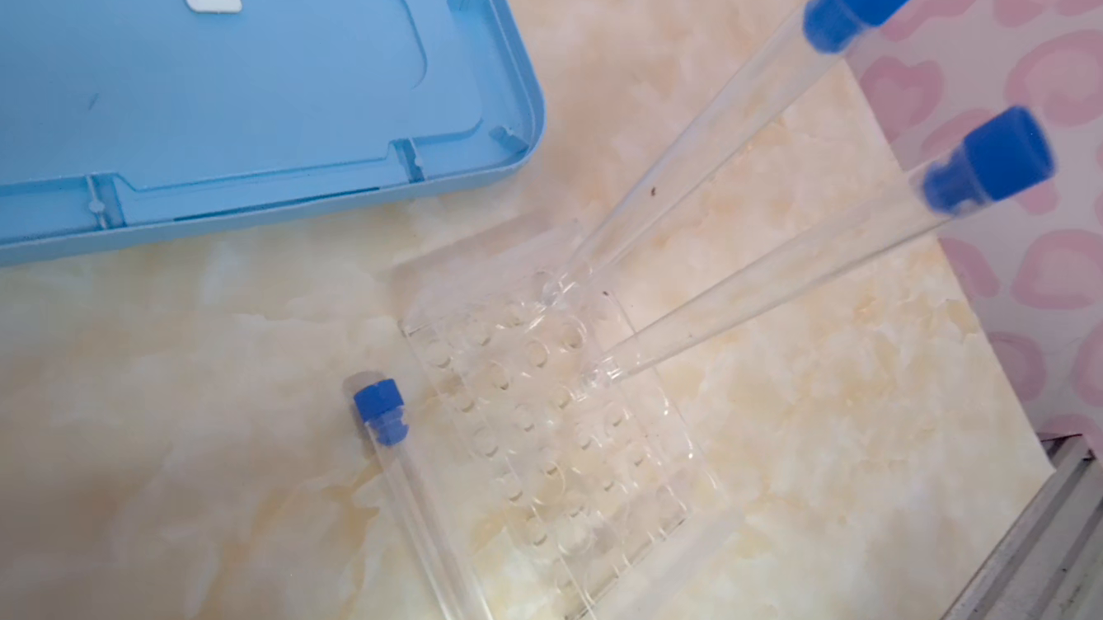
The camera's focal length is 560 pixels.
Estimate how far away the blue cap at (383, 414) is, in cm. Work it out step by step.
Physical span ≈ 2.2 cm
Endpoints: (372, 384), (395, 445)
Span in the image = sqrt((395 - 372)^2 + (445 - 384)^2) = 65 px
Depth = focal length * physical span / span in the image = 560 * 2.2 / 65 = 19.0 cm
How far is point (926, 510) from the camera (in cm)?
32.4
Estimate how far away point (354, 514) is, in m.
0.195
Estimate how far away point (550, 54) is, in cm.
28.9
